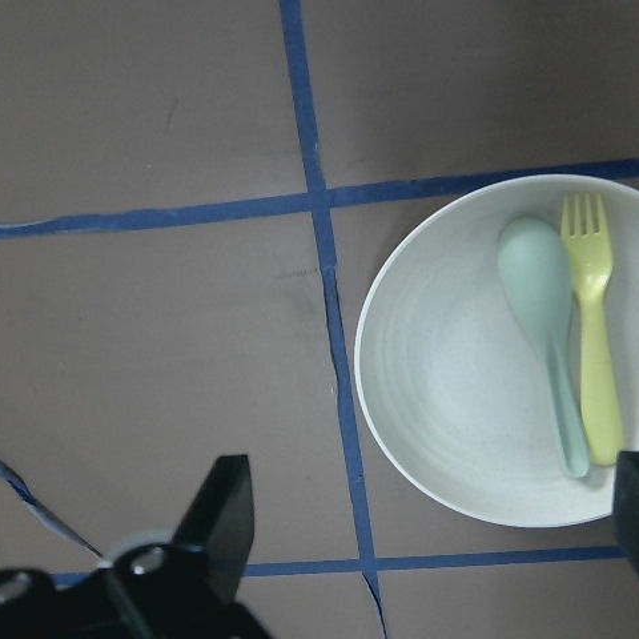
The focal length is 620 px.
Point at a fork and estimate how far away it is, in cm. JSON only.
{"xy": [585, 233], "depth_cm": 30.7}
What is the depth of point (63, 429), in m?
0.371
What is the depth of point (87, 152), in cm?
31.4
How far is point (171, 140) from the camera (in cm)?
31.0
